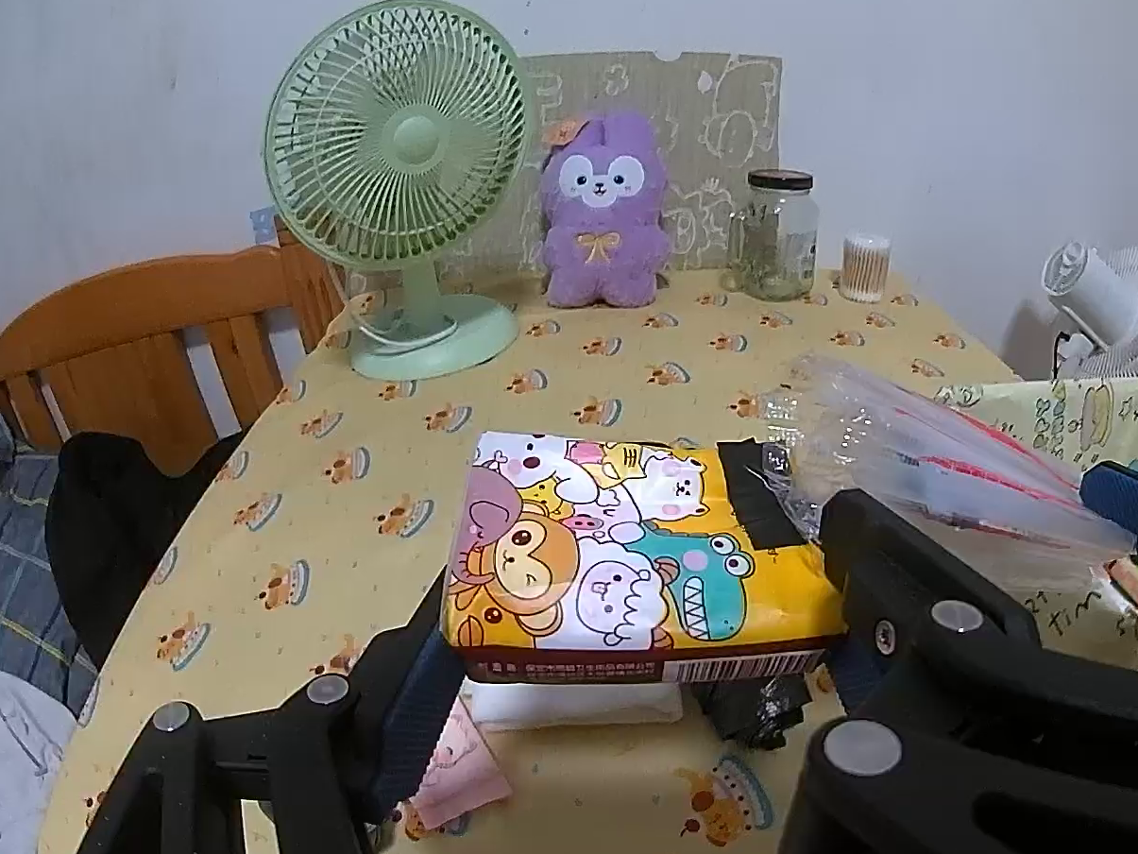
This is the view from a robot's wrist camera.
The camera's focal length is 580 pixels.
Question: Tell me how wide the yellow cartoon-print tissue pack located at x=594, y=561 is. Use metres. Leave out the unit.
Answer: 0.070

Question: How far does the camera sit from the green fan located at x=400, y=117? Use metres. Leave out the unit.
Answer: 0.347

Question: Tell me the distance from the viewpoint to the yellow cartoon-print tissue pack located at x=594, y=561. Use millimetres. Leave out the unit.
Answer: 104

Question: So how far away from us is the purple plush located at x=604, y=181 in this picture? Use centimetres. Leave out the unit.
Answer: 58.0

